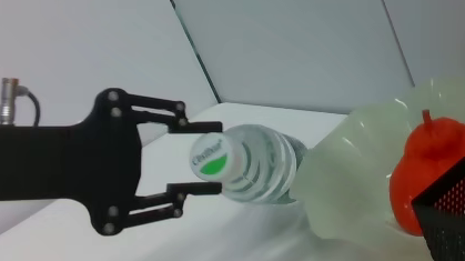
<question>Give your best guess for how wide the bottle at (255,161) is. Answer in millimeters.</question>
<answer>58 millimeters</answer>
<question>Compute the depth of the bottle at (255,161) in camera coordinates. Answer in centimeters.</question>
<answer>48.6 centimeters</answer>
